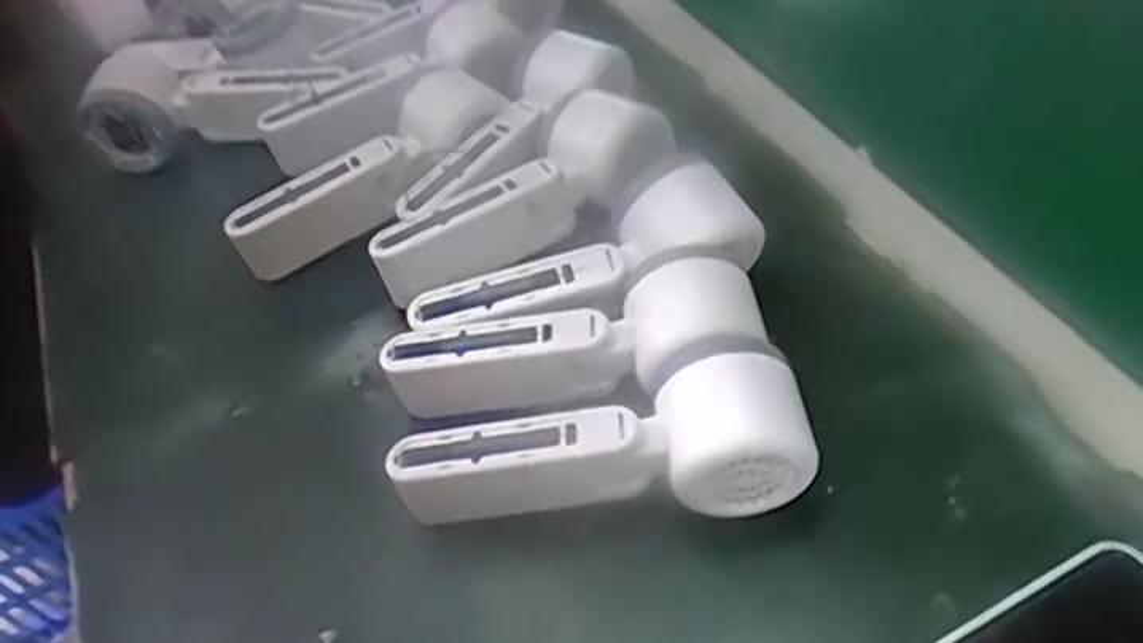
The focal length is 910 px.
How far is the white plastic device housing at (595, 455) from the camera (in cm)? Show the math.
Edge pixels: (417, 520), (808, 415)
Real span ≈ 16.4 cm
Span in pixels = √((808 − 417)² + (520 − 415)²) = 405 px
Distance from the camera = focal length × real span / span in pixels = 910 × 16.4 / 405 = 36.8 cm
